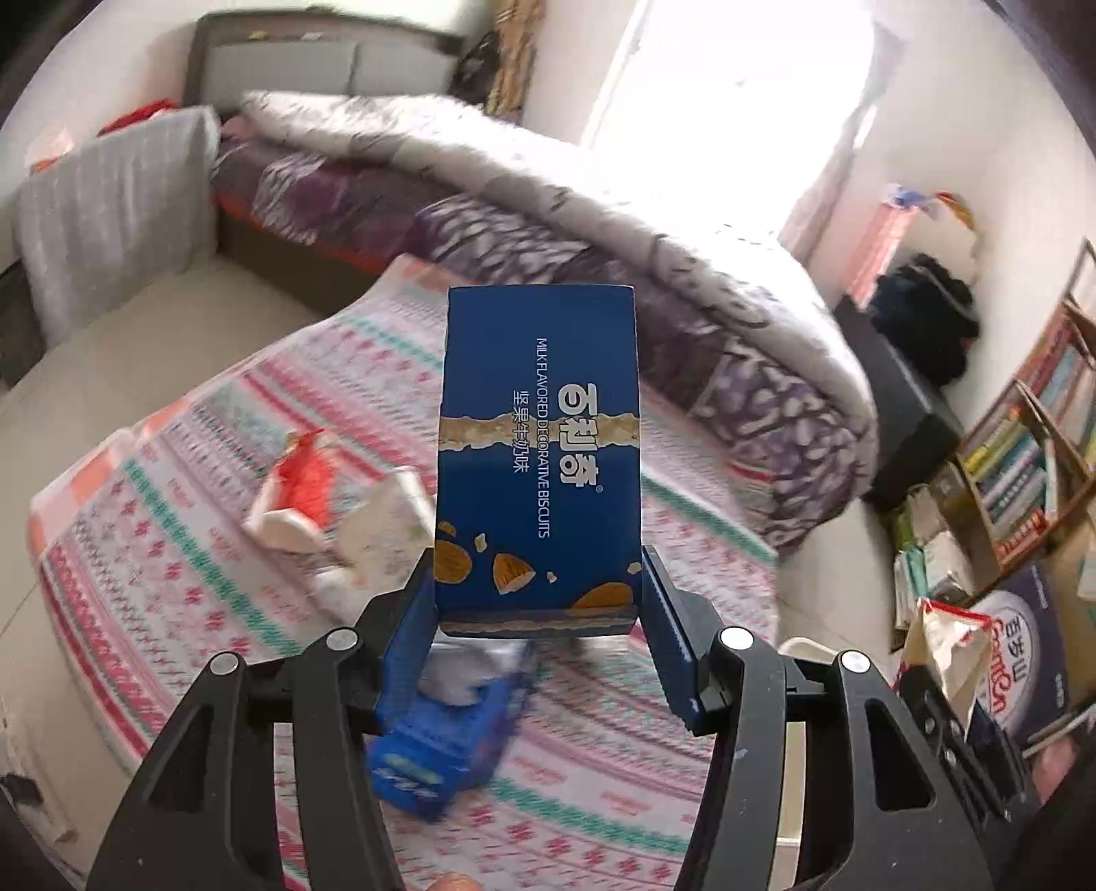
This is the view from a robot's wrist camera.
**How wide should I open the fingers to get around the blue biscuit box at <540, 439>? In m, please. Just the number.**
0.051

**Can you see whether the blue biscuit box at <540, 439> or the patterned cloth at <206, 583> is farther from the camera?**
patterned cloth

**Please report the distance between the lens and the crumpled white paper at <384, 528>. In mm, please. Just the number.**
279

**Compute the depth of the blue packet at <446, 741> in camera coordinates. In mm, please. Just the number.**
198

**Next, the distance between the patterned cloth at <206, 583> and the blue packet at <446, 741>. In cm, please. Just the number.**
20.9

